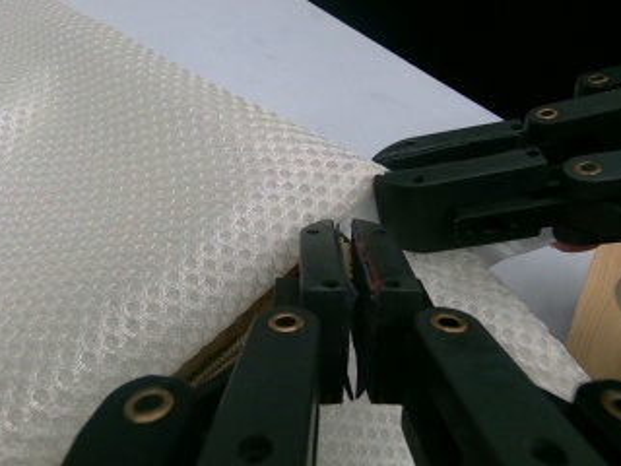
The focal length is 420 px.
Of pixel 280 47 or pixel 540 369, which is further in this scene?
pixel 280 47

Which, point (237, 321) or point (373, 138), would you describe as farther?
point (373, 138)

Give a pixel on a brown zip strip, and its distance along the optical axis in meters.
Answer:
(229, 344), 0.100 meters

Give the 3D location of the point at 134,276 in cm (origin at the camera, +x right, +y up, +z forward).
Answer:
(-4.1, -1.0, 9.8)

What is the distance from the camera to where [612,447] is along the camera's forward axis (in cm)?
4.9

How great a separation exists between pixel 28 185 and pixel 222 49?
0.147m

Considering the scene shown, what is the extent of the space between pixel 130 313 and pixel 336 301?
48mm

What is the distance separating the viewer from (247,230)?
0.333 ft

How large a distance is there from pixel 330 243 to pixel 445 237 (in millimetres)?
69

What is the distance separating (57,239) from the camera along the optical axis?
0.123m

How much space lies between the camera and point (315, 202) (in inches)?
4.26

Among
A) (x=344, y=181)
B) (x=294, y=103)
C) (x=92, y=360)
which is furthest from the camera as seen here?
(x=294, y=103)

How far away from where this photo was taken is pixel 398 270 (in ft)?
0.264

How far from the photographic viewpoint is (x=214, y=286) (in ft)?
0.317

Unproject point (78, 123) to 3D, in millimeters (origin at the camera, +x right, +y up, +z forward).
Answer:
(-96, 45, 171)

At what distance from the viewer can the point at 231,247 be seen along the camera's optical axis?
0.326 feet

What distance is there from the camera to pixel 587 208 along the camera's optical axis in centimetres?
13.3

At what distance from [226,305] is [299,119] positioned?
6.35 inches
